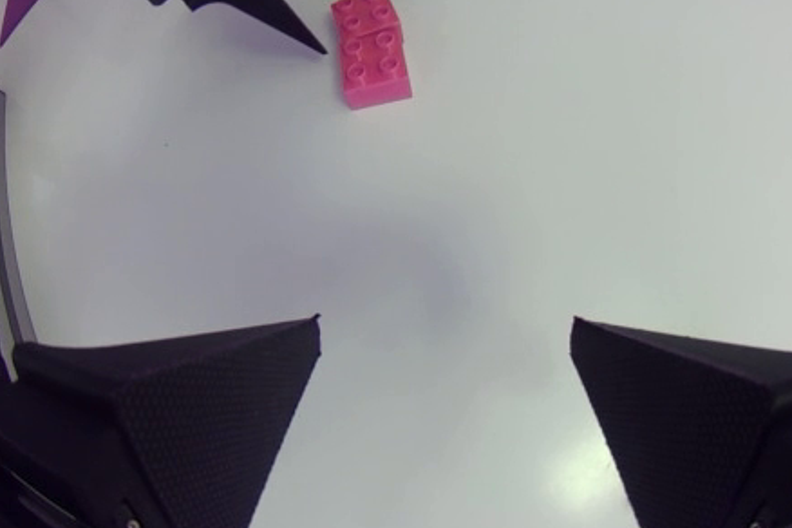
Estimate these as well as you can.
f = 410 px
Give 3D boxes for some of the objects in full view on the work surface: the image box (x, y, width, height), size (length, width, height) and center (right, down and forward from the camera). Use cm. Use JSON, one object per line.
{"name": "pink toy brick", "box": [340, 27, 72, 81], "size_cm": [3.4, 3.2, 2.1], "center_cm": [-1.2, -9.5, 18.9]}

